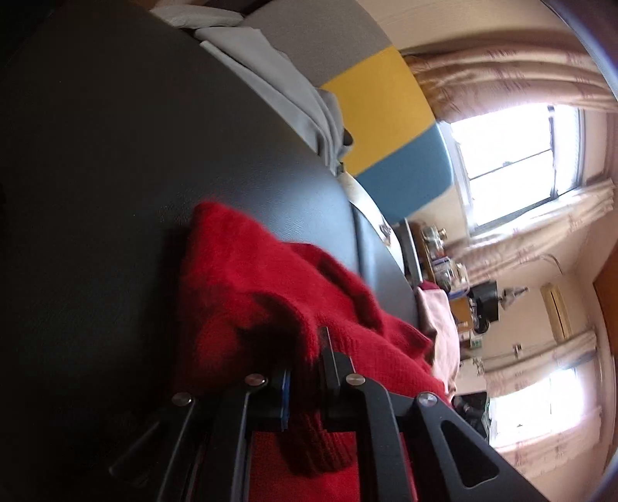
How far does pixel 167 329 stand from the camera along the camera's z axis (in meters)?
0.11

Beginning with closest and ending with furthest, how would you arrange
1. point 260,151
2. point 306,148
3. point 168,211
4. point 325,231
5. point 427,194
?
point 168,211 < point 260,151 < point 325,231 < point 306,148 < point 427,194

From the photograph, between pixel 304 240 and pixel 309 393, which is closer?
pixel 309 393

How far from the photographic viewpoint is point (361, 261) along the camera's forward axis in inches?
13.95

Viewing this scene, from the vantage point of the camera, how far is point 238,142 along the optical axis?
0.20 meters

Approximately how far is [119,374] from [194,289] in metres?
0.06

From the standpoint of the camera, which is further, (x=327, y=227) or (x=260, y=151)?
(x=327, y=227)

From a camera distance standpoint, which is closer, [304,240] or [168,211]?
[168,211]

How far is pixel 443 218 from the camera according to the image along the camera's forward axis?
1476mm

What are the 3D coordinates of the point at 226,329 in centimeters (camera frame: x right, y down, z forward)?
(-3.7, 3.0, 10.7)

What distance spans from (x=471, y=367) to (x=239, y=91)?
341.8cm

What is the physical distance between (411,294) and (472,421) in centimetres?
38.6

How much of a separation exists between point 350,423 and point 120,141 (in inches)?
7.71

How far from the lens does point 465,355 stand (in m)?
2.53

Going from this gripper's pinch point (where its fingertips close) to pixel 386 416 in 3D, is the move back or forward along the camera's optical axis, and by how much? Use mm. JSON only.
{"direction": "back", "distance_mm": 70}

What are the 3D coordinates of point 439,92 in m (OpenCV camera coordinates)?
(0.590, -0.766, 0.695)

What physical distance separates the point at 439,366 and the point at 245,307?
0.68 m

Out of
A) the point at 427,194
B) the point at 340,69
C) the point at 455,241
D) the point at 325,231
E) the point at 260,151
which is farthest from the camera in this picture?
the point at 455,241

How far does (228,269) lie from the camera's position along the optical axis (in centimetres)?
12.5

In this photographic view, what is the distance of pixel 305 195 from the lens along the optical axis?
27.9cm

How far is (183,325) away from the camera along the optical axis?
105 millimetres

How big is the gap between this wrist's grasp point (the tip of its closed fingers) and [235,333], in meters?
0.04

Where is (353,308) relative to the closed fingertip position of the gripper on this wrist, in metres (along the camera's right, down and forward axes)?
(0.046, 0.003, 0.085)

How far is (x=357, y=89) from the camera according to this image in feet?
2.12

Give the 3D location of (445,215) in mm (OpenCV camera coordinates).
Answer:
(1019, -378, 1459)

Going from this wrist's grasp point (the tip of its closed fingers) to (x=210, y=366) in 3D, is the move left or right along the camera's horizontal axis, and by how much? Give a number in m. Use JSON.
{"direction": "left", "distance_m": 0.043}

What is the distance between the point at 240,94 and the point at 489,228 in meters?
2.04
